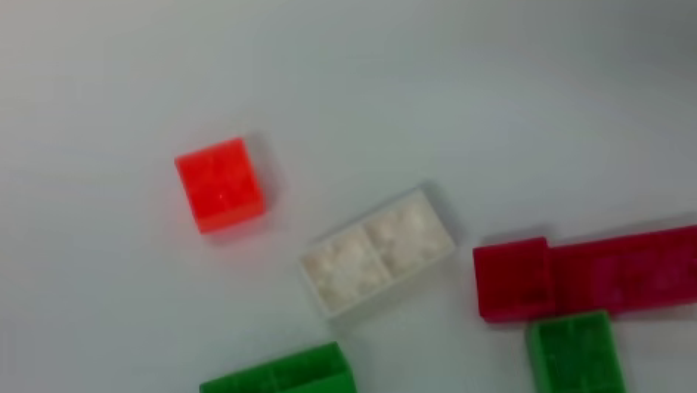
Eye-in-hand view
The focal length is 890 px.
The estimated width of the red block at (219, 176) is 1.6 cm.
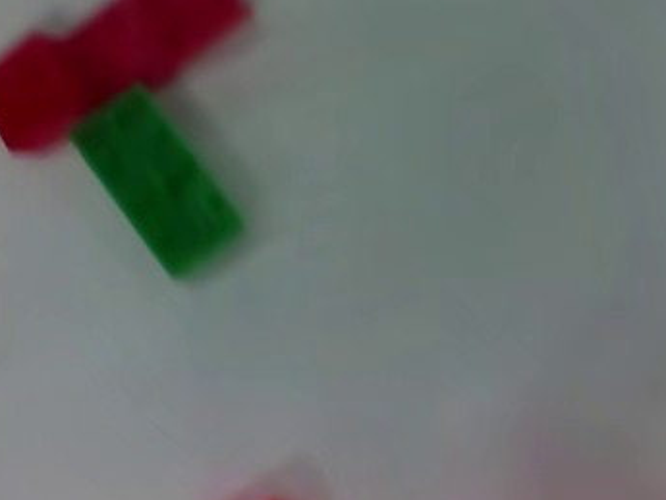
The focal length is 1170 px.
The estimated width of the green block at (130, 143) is 1.6 cm.
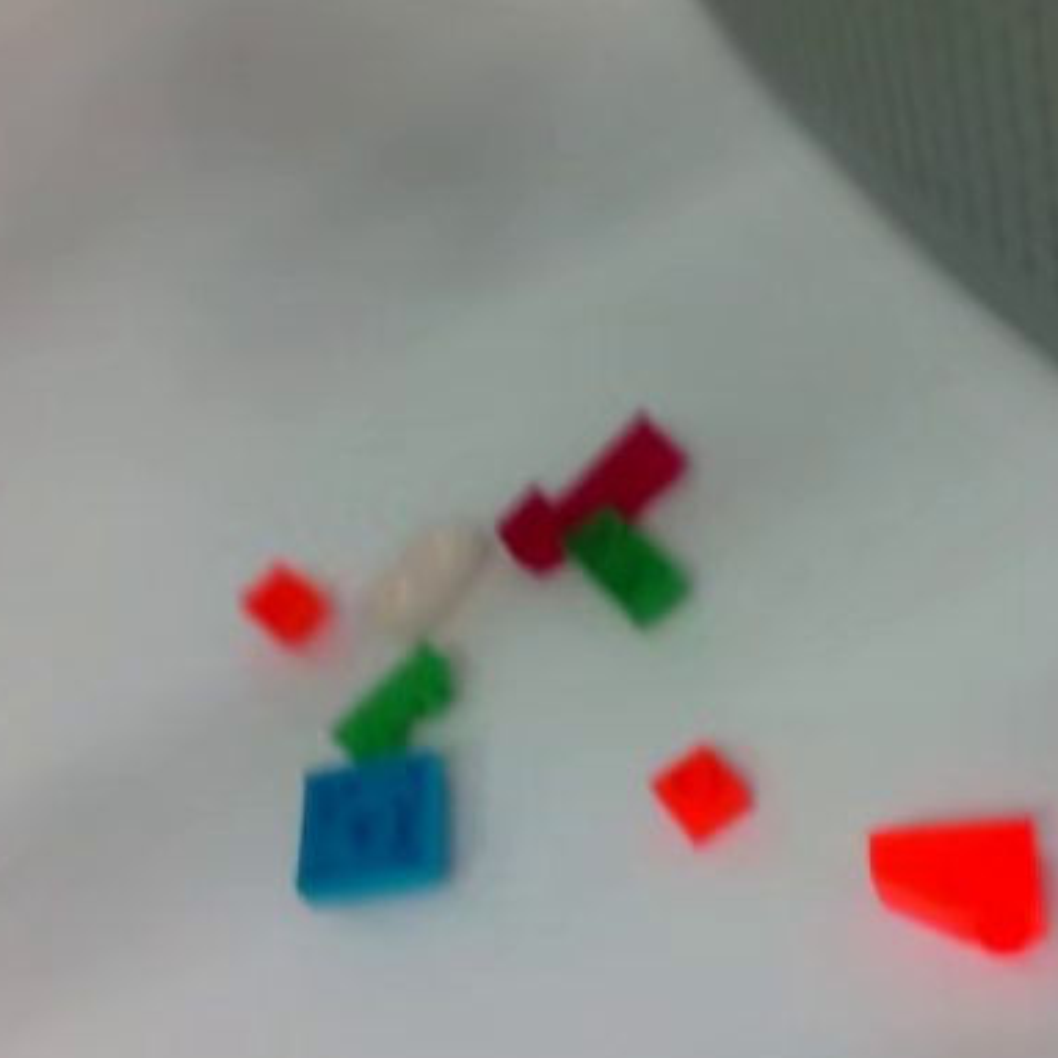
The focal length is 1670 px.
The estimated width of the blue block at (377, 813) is 3.4 cm.
